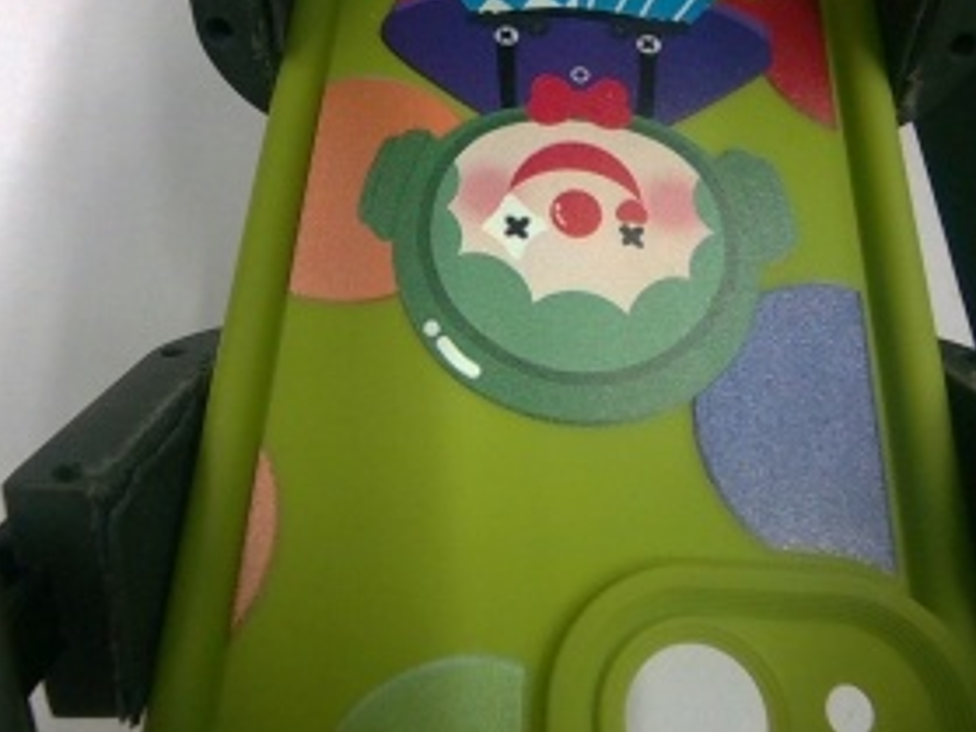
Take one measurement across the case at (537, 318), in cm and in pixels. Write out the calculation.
Actual size ≈ 6.9 cm
Opposite edges: (229, 318), (928, 318)
Size in the image = 928 - 229 = 699 px
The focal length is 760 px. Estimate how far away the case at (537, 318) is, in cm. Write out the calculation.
Distance = focal length × actual size / size in the image = 760 × 6.9 / 699 = 7.5 cm
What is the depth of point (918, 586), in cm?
6.7
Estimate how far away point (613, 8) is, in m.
0.091
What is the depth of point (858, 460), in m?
0.071
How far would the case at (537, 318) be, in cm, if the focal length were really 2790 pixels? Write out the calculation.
Distance = focal length × actual size / size in the image = 2790 × 6.9 / 699 = 27.5 cm
